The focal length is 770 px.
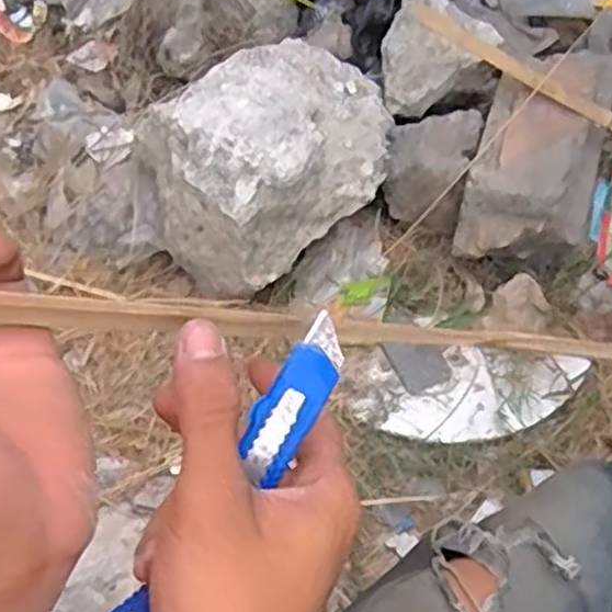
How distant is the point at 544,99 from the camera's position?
94.1 cm

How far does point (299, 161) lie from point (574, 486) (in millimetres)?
468

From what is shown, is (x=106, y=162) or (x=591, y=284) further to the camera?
(x=106, y=162)

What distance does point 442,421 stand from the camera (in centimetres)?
89.0

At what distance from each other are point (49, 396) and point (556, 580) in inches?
14.16

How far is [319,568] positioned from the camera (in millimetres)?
271

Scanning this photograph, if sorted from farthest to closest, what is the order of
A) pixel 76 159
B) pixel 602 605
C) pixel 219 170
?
pixel 76 159
pixel 219 170
pixel 602 605

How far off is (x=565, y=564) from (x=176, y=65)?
35.32 inches

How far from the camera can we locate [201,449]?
0.855 ft

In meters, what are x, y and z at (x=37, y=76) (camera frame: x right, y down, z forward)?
(-0.422, -0.362, 1.216)

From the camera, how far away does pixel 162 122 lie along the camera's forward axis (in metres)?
0.93

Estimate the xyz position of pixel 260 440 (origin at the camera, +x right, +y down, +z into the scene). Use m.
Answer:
(-0.018, 0.053, 0.304)

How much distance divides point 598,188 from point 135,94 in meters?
0.68

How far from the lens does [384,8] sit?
1.09 m

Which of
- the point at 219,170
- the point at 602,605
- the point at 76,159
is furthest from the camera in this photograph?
the point at 76,159

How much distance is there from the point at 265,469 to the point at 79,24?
46.34 inches

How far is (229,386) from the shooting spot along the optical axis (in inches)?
10.76

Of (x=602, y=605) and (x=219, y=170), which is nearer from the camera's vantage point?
(x=602, y=605)

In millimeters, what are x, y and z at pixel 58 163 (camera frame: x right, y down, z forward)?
(-348, -200, 1086)

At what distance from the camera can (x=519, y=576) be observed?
1.633 ft

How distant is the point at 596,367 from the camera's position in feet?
2.95

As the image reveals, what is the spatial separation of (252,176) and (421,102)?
33.7cm

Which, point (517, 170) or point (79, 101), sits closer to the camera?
point (517, 170)
